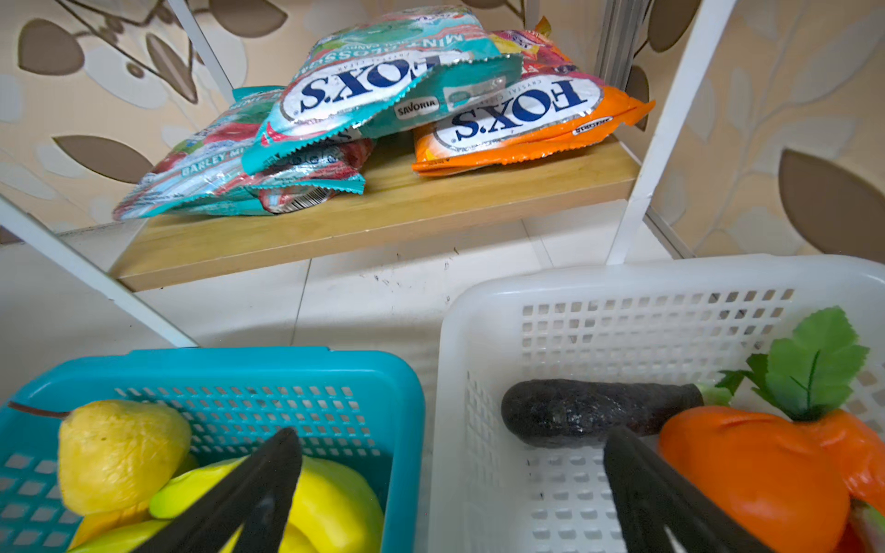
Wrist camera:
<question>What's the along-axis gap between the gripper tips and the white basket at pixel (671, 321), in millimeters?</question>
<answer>103 mm.</answer>
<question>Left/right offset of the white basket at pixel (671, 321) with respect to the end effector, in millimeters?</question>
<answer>144 mm right.</answer>
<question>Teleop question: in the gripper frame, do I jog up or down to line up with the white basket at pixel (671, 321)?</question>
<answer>Down.</answer>
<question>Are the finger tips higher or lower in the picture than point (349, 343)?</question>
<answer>Lower.</answer>
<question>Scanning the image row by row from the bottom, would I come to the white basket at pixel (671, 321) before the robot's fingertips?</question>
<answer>No.</answer>
